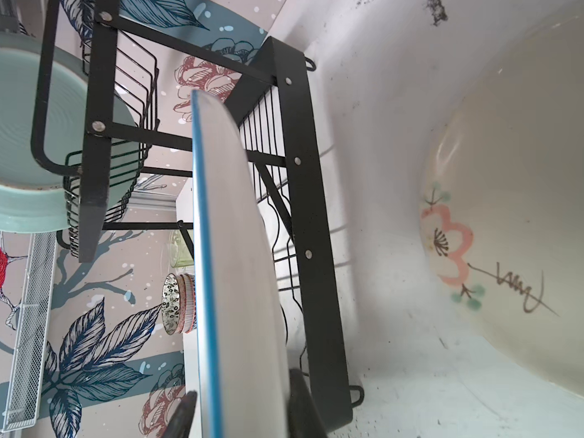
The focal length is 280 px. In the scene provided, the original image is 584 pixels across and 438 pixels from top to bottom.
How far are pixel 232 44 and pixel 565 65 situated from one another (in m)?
0.499

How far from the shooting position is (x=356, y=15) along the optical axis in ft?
1.065

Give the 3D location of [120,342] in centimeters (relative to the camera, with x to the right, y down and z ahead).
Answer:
(-47.8, 32.1, 73.7)

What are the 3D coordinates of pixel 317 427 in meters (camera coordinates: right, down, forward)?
(0.006, 0.047, 0.067)

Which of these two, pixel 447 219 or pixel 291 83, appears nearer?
pixel 447 219

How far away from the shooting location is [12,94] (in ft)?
0.785

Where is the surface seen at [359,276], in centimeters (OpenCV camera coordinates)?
(6.9, 5.6, 30.0)

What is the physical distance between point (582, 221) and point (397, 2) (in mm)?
235

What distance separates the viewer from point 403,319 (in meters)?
0.259

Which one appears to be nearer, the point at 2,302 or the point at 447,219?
the point at 447,219

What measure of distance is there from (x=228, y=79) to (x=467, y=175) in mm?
524

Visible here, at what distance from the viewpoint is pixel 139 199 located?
88.4 centimetres

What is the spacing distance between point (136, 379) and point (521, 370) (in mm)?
848

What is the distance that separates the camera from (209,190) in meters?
0.081

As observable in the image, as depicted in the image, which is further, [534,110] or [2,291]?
[2,291]

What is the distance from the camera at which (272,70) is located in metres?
0.332

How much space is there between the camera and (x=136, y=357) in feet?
2.453

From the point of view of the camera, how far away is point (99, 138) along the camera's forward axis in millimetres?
195

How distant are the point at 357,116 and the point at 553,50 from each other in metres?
0.156

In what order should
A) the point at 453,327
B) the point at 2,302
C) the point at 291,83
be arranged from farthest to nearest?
the point at 2,302 → the point at 291,83 → the point at 453,327

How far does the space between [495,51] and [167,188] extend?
2.888 feet

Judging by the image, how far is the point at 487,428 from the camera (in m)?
0.206

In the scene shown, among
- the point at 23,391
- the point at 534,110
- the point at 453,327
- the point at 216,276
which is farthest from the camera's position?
the point at 23,391
